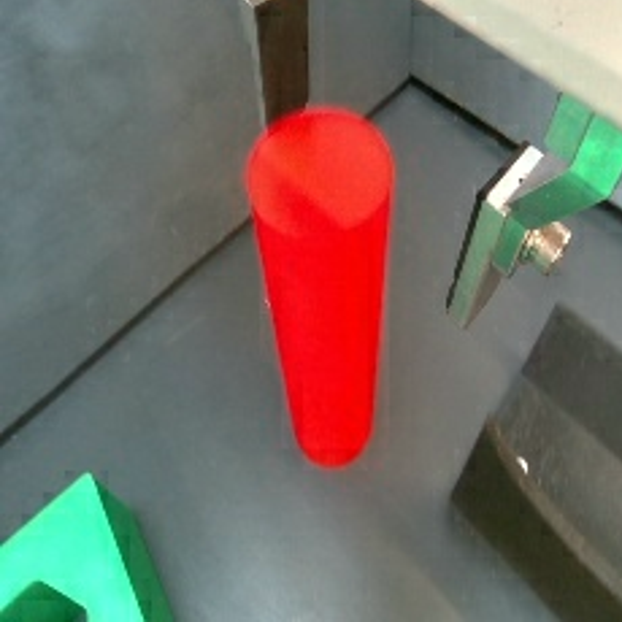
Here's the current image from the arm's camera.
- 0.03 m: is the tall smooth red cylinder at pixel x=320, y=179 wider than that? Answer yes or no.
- yes
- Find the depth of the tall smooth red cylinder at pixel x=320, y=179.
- 140 mm
